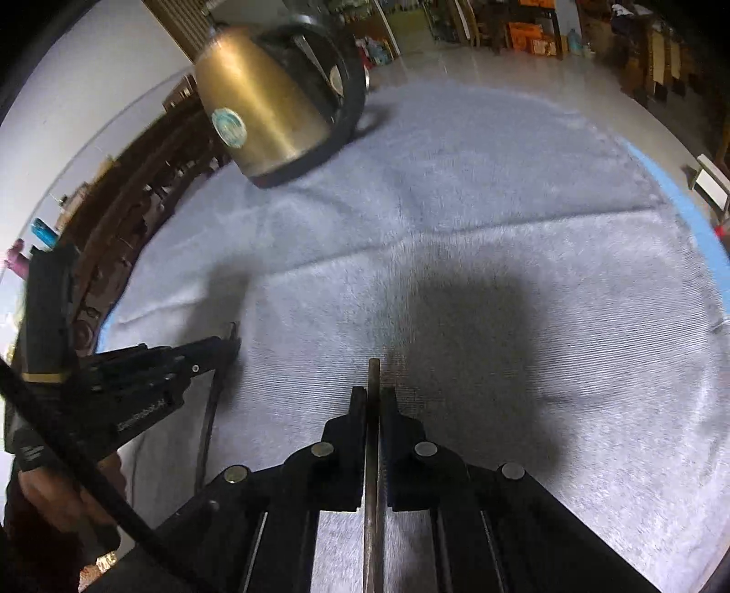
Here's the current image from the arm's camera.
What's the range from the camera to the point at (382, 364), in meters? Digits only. 0.148
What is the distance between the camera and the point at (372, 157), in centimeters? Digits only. 24.2
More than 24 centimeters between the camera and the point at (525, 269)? no
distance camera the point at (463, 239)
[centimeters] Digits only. 16.2
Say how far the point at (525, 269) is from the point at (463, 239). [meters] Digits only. 0.043
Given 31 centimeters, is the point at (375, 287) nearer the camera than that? yes
